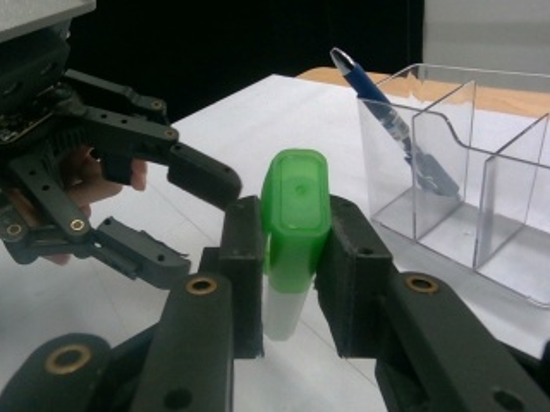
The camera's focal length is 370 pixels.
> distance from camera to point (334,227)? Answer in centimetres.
Close to 8.8 centimetres.
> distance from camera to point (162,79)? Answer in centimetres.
Close to 108.0 centimetres.
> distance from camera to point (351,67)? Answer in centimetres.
Close to 22.0 centimetres.
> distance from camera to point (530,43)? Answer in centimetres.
Close to 144.6 centimetres.
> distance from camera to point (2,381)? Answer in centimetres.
Close to 24.1 centimetres.
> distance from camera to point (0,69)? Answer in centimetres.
Close to 14.7 centimetres.
